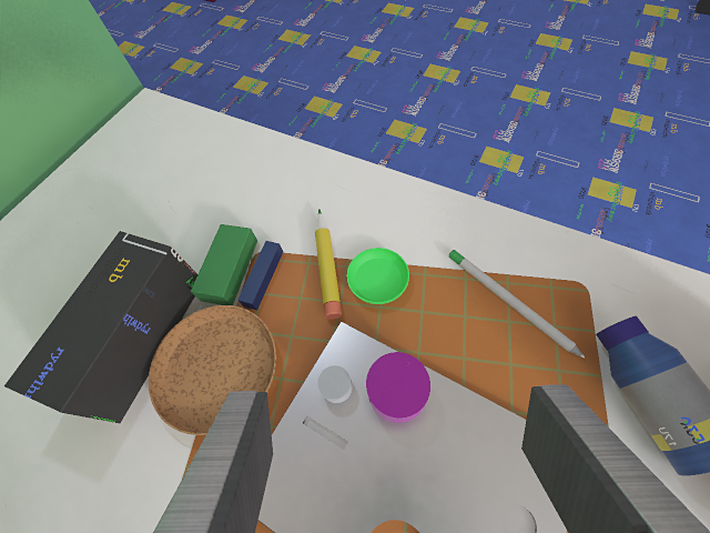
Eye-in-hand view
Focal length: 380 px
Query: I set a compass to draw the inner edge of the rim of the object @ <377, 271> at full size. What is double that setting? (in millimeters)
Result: About 52 mm.
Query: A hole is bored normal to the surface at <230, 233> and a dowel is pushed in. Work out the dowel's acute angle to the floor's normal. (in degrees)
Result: About 0°.
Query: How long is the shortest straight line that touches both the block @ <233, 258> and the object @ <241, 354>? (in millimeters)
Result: About 5 mm.
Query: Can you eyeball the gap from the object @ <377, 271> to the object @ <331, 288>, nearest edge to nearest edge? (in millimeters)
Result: About 9 mm.
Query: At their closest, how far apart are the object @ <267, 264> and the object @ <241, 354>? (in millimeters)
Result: About 6 mm.
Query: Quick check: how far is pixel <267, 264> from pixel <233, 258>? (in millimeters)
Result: About 31 mm.
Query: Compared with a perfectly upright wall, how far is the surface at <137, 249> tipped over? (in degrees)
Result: About 90°.
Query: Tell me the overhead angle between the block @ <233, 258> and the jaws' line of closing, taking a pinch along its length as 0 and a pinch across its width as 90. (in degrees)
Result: About 77°.
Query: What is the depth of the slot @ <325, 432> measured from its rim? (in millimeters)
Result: About 5 mm.
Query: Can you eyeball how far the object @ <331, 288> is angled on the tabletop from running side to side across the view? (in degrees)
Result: About 81°.
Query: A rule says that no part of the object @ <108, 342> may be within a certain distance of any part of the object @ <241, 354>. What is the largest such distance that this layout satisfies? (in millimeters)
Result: About 5 mm.
